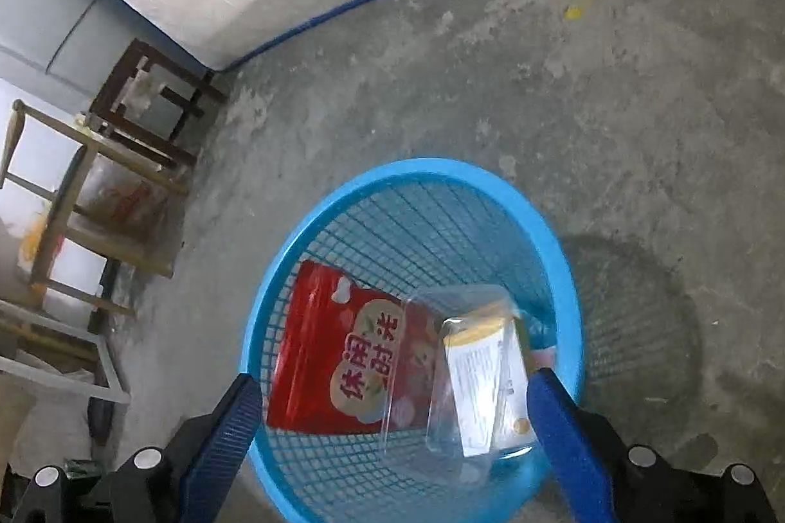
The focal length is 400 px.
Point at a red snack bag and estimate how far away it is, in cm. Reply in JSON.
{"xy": [344, 331], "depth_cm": 30.8}
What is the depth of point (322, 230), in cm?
30.0
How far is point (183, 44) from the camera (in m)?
1.28
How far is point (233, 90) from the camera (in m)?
1.27
